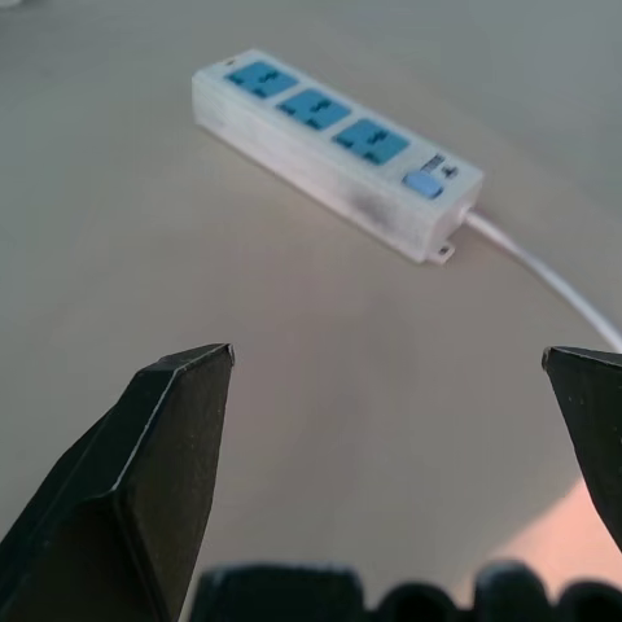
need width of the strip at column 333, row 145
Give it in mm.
Roughly 62mm.
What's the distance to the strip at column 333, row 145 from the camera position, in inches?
I'd estimate 11in.
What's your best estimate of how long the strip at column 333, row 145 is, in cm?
I make the strip at column 333, row 145 about 18cm.
